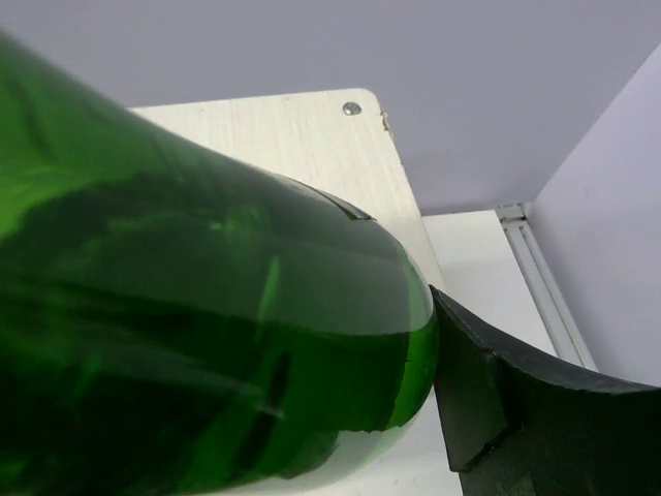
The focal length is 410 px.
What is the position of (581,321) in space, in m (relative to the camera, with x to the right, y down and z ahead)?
(0.374, 0.117, 0.619)

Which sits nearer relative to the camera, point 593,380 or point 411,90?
point 593,380

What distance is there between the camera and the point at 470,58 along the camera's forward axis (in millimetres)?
415

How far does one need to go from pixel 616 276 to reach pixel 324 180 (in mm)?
503

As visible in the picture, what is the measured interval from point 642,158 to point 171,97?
1.776ft

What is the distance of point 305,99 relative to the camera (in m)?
0.266

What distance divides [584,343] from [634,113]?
1.051ft

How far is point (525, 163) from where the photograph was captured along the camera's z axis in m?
0.598

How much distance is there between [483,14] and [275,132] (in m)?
0.260

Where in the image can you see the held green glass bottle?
(207,310)

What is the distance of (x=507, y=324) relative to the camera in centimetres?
57.2

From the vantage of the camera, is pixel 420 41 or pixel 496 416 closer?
pixel 496 416

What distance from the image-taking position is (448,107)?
18.55 inches

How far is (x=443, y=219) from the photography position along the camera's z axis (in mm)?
655

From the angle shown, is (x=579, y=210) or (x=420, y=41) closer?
(x=420, y=41)

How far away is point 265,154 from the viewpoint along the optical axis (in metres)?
0.239

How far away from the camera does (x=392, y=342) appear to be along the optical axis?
9.8 cm

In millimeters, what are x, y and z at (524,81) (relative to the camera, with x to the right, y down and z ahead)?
(210, -187, 456)
